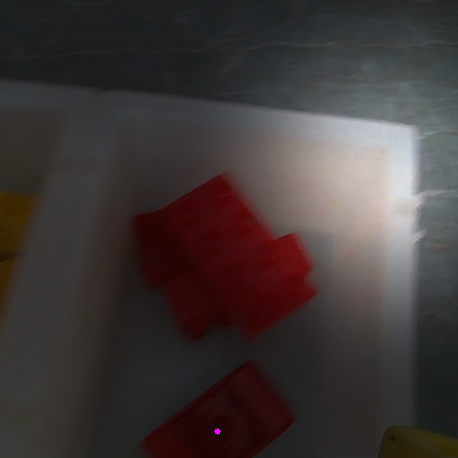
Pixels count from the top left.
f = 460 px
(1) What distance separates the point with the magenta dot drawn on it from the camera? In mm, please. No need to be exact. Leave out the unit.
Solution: 187
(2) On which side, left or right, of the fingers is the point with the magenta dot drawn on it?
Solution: right
